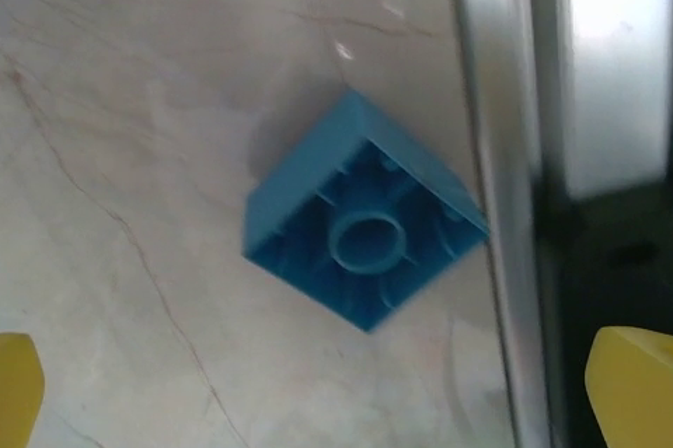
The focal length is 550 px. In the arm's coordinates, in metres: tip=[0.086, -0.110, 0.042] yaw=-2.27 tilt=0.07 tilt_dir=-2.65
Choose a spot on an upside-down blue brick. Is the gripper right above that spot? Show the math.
Upside-down blue brick: at (366, 227)
Going straight down, the gripper lands at: (307, 304)
Offset right in the image: about 0.011 m
Offset up in the image: about 0.015 m
Image right, in the arm's axes = (cos(yaw), sin(yaw)) = (cos(-2.27), sin(-2.27)) = (-0.644, -0.765)
Image up, in the arm's axes = (-sin(yaw), cos(yaw)) = (0.765, -0.644)
Move = offset right * image right + offset up * image up = 0.011 * (-0.644, -0.765) + 0.015 * (0.765, -0.644) = (0.004, -0.018) m
Goal = tip + move = (0.086, -0.110) + (0.004, -0.018) = (0.090, -0.128) m
Length of the move = sqrt(0.004^2 + (-0.018)^2) = 0.018 m
Lined up (within 0.02 m)? 0.018 < 0.02, so yes
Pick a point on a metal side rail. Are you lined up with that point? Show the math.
Metal side rail: at (492, 94)
Going straight down, the gripper lands at: (307, 304)
Offset right in the image: about 0.039 m
Offset up in the image: about 0.033 m
Image right, in the arm's axes = (cos(yaw), sin(yaw)) = (cos(-2.27), sin(-2.27)) = (-0.644, -0.765)
Image up, in the arm's axes = (-sin(yaw), cos(yaw)) = (0.765, -0.644)
Move = offset right * image right + offset up * image up = 0.039 * (-0.644, -0.765) + 0.033 * (0.765, -0.644) = (0.000, -0.051) m
Goal = tip + move = (0.086, -0.110) + (0.000, -0.051) = (0.086, -0.161) m
Length of the move = sqrt(0.000^2 + (-0.051)^2) = 0.051 m
Lined up (within 0.02 m)? 0.051 >= 0.02, so no
